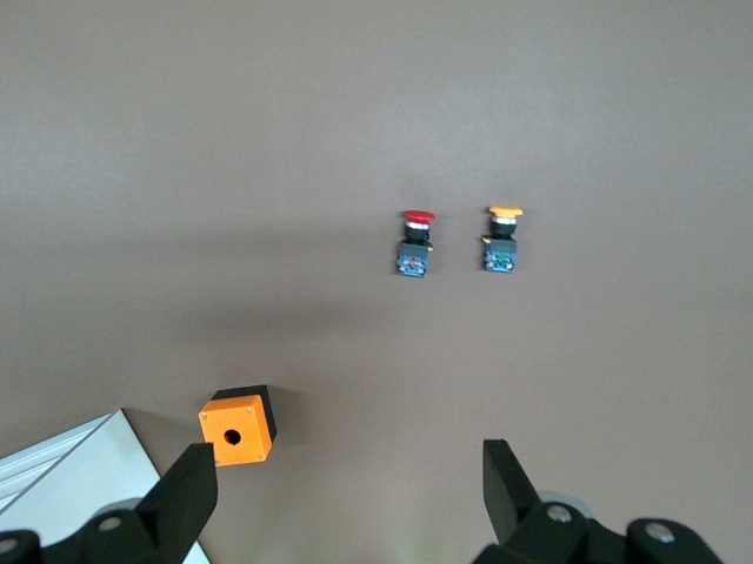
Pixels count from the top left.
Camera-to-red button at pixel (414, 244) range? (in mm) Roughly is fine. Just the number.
545
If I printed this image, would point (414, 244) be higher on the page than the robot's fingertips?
yes
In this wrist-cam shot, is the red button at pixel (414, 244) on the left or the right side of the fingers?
right
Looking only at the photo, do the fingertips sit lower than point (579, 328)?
yes
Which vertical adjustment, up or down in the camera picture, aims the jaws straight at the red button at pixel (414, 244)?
up
